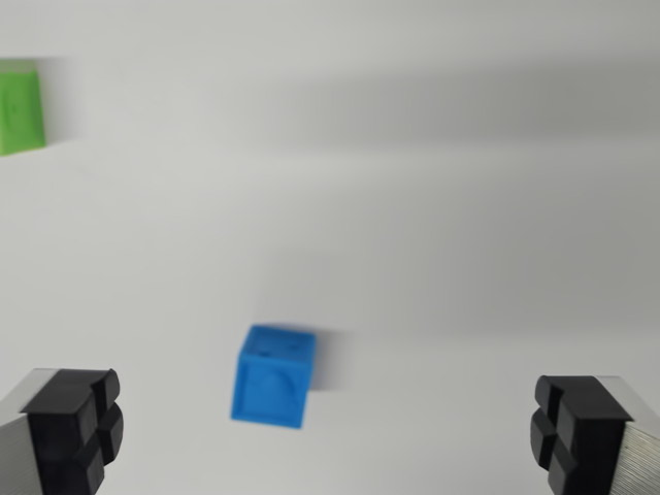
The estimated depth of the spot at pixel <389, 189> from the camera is 0.389 m.
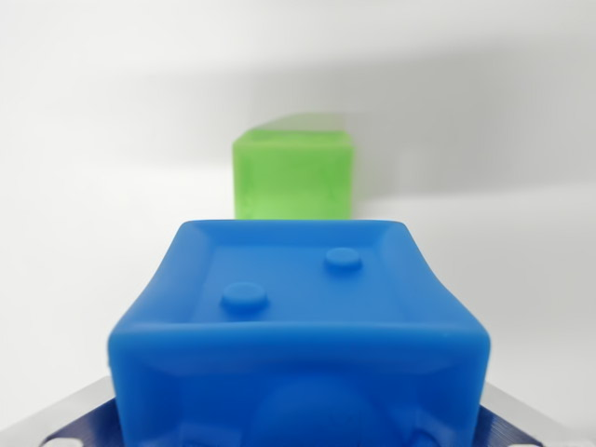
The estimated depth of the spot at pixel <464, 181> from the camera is 0.262 m.
